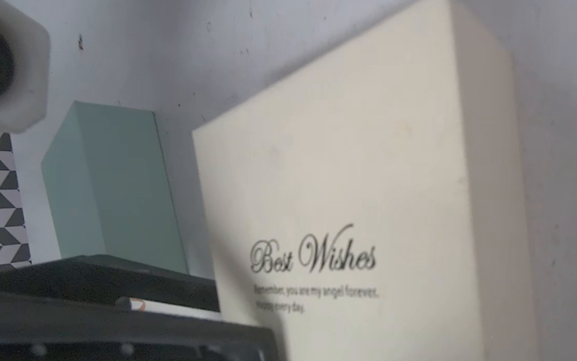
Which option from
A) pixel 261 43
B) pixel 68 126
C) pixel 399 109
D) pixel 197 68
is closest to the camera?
pixel 399 109

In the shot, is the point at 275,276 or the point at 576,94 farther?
the point at 275,276

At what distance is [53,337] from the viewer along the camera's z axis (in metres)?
0.075

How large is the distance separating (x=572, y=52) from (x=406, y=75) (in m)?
0.033

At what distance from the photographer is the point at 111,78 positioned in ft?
0.723

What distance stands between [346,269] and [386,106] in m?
0.031

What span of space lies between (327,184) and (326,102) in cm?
1.6

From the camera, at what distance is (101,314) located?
81 mm

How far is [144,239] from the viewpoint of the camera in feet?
0.569

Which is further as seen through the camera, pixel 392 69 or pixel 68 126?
pixel 68 126

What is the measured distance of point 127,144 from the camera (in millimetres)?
184

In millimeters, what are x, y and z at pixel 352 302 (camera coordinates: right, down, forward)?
(14, 24, 71)

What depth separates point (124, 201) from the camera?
6.88 inches

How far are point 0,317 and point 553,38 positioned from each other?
4.82 inches

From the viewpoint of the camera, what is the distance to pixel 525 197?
7.1cm

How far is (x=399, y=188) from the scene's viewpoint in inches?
2.53

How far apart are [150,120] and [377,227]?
0.155 meters

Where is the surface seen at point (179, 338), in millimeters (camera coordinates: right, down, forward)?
(-25, 35, 80)

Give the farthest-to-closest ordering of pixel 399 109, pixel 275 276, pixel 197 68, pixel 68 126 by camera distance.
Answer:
1. pixel 68 126
2. pixel 197 68
3. pixel 275 276
4. pixel 399 109

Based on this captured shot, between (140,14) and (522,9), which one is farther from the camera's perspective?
(140,14)

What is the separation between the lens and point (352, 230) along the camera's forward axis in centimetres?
7.2

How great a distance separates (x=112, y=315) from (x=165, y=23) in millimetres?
132

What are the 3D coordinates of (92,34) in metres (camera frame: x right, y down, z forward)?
(-0.115, -0.079, 0.234)
